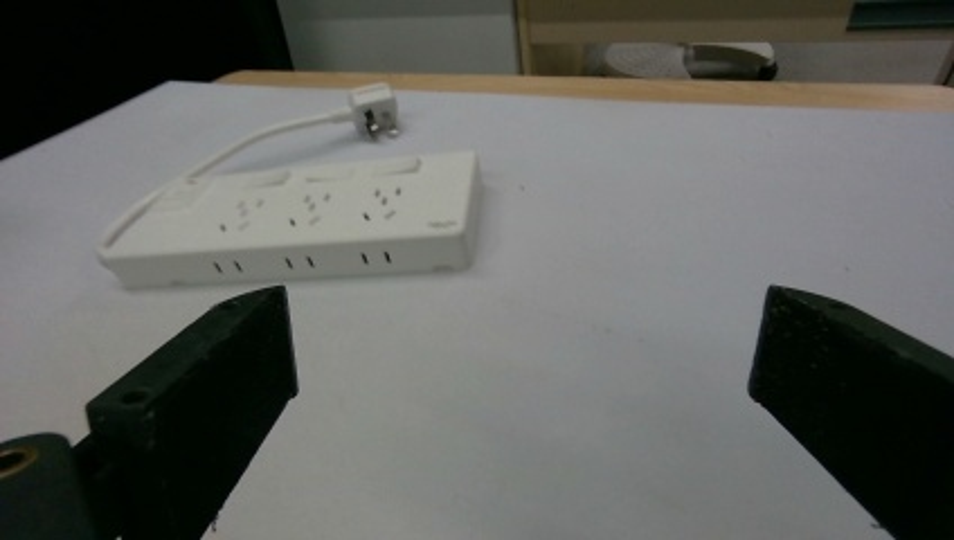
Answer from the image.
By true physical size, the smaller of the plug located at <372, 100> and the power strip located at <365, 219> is the plug.
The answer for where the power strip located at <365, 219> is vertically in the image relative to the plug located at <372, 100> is down.
